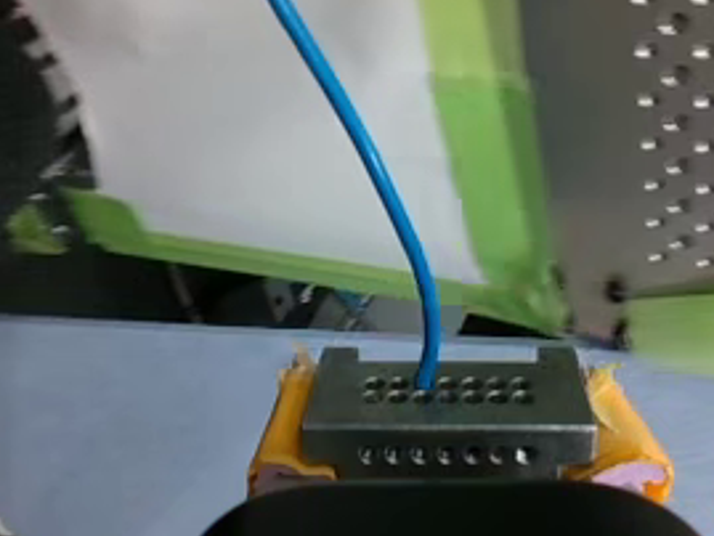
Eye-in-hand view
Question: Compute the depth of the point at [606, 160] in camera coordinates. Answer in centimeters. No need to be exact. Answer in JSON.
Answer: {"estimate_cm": 32}

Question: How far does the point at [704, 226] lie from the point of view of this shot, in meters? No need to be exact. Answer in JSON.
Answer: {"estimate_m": 0.32}

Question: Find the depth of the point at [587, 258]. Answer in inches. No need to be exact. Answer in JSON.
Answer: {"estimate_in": 14}

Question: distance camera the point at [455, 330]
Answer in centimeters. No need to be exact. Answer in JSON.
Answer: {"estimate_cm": 46}

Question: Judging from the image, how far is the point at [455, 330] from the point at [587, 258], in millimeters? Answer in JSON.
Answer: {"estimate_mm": 117}

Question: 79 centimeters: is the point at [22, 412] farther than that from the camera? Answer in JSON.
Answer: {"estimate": false}

